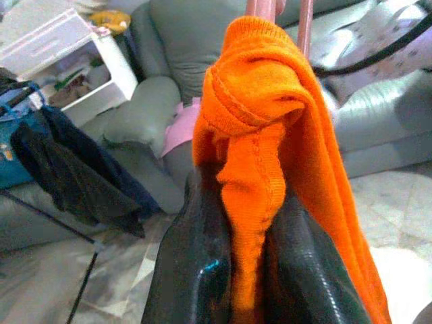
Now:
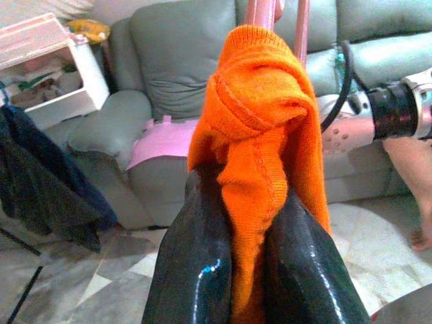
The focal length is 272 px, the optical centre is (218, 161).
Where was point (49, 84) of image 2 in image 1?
[80, 80]
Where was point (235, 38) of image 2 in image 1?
on the gripper
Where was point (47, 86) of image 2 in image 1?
[79, 82]
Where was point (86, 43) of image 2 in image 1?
[109, 35]
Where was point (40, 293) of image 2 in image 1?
[98, 277]
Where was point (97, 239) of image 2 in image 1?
[141, 227]
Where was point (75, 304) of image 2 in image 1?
[130, 285]
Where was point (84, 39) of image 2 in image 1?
[106, 31]
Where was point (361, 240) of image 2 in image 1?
[418, 209]
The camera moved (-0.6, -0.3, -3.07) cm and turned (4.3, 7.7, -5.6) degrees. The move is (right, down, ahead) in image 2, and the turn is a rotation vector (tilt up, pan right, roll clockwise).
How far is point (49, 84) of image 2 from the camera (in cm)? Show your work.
Match in image 1: (80, 80)
Lens distortion: small
With the camera's turn undone = (80, 80) rotated by (-4.3, -7.7, 5.6) degrees = (43, 81)
Parallax in x = 43 - 49 = -6 px, too small to triangulate
Depth ≈ 118.4 cm
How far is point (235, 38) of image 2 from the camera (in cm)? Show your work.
Match in image 1: it moves with the camera, so can't triangulate
Depth ≈ 7.3 cm
